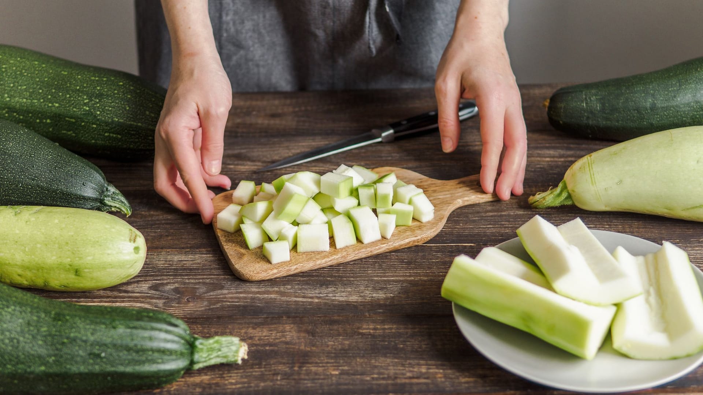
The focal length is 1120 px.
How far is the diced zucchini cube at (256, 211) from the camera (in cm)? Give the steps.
Opposite edges: (239, 213), (272, 209)
Physical size ≈ 3.1 cm
Size in the image = √((272 - 239)² + (213 - 209)²) = 33 px
Distance = focal length × physical size / size in the image = 1120 × 3.1 / 33 = 105.2 cm
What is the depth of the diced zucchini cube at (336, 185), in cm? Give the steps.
Opposite edges: (320, 185), (353, 185)
Physical size ≈ 3.0 cm
Size in the image = 353 - 320 = 33 px
Distance = focal length × physical size / size in the image = 1120 × 3.0 / 33 = 101.8 cm
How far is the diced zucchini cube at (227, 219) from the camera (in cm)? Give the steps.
Opposite edges: (231, 203), (231, 232)
Physical size ≈ 2.7 cm
Size in the image = 232 - 203 = 29 px
Distance = focal length × physical size / size in the image = 1120 × 2.7 / 29 = 104.3 cm
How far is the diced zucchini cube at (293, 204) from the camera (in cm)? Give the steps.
Opposite edges: (299, 187), (278, 219)
Physical size ≈ 3.5 cm
Size in the image = √((299 - 278)² + (219 - 187)²) = 38 px
Distance = focal length × physical size / size in the image = 1120 × 3.5 / 38 = 103.2 cm
